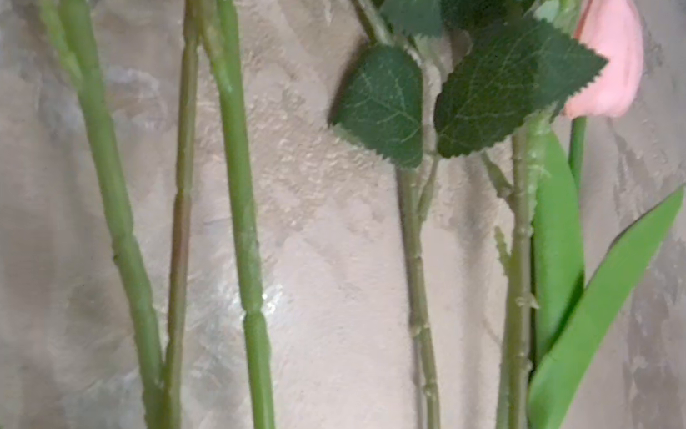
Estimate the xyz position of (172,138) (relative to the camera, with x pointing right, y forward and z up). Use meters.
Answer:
(-0.038, 0.120, 0.016)

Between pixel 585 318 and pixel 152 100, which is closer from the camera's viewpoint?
pixel 152 100

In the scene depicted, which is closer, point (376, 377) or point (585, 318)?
point (376, 377)

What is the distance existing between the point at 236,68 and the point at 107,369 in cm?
6.8

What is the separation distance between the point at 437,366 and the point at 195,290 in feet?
0.315

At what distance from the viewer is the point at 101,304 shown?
103mm

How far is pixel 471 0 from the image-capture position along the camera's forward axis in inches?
7.41

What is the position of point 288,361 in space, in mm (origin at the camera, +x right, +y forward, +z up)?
(-14, 140, -35)

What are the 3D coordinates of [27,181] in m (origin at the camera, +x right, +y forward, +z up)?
(-0.058, 0.096, 0.006)

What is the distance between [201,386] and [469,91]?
4.20 inches

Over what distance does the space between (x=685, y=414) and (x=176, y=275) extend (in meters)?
0.351

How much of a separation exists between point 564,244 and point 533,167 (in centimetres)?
4.8

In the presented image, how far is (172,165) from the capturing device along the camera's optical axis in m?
0.120

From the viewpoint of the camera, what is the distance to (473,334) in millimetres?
204

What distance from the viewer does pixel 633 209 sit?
322 millimetres

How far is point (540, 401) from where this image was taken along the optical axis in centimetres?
22.5

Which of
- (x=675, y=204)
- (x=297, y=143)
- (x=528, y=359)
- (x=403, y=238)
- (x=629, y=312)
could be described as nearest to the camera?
(x=297, y=143)

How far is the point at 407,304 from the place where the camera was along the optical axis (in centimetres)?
17.9

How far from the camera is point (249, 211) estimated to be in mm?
130

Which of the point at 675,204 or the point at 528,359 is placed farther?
the point at 675,204

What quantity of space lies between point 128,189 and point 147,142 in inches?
0.42

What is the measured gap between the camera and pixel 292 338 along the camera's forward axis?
0.142m

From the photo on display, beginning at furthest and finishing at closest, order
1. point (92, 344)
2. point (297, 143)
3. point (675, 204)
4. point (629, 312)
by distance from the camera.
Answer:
point (629, 312) > point (675, 204) > point (297, 143) > point (92, 344)
